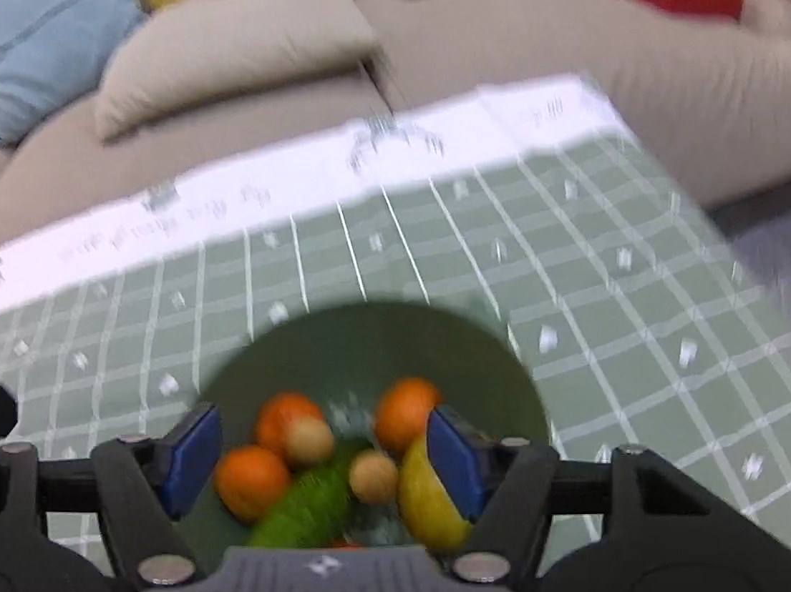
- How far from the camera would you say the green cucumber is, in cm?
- 24.7 cm
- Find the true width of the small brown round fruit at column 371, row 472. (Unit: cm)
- 2.6 cm
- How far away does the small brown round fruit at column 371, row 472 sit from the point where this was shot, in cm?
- 26.3 cm
